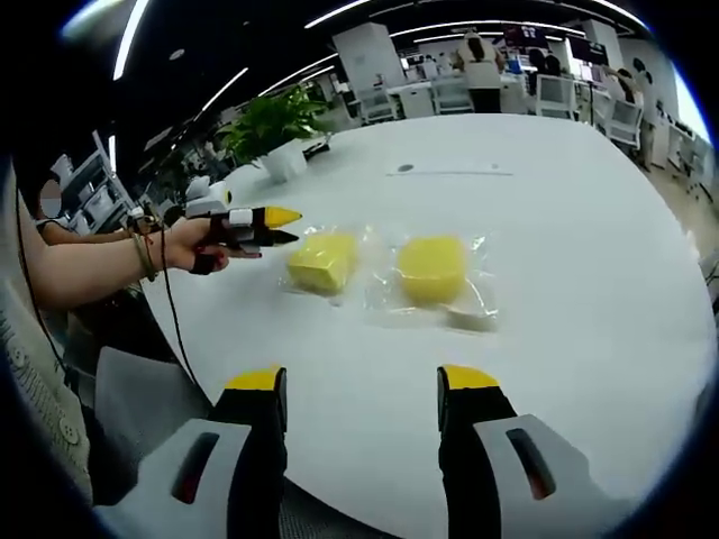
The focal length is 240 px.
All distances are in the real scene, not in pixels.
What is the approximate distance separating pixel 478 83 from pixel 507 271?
8.809 ft

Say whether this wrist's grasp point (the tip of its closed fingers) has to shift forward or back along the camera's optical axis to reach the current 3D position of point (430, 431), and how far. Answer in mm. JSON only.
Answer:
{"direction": "forward", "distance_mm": 33}

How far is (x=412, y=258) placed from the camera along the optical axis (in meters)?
0.26

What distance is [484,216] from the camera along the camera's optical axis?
12.77 inches

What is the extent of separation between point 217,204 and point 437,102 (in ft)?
10.10

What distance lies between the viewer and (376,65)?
3.72 m

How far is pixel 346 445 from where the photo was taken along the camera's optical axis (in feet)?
0.57

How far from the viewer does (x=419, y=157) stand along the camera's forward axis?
1.818ft

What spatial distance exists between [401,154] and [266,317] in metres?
0.54

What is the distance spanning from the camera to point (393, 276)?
30.3 cm

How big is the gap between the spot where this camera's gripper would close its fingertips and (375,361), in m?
0.11

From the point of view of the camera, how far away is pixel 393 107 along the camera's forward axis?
265.3cm

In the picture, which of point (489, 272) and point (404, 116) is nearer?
point (489, 272)

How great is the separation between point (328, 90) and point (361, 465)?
5.93 m

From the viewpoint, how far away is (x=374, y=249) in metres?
0.35

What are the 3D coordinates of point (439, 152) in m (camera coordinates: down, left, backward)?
(-0.297, -0.206, -0.547)

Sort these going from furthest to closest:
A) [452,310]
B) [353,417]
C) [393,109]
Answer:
[393,109] > [452,310] > [353,417]

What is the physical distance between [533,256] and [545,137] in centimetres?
54.2

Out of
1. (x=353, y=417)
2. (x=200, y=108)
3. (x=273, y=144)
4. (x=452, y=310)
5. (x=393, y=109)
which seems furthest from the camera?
(x=200, y=108)

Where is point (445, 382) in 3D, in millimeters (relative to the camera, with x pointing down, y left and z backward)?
(49, -35, -87)

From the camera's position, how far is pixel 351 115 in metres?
4.27

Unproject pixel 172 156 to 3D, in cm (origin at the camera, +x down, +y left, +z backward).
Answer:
(-257.4, 445.0, -383.4)

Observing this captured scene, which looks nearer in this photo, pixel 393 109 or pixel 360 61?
pixel 393 109

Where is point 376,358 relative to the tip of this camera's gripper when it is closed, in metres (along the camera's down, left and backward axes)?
(0.041, -0.005, -0.104)

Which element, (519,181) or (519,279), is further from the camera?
(519,181)

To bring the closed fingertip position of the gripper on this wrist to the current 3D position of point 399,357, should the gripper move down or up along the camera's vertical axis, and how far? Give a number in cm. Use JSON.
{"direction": "down", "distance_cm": 3.7}

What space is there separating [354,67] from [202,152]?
3.96m
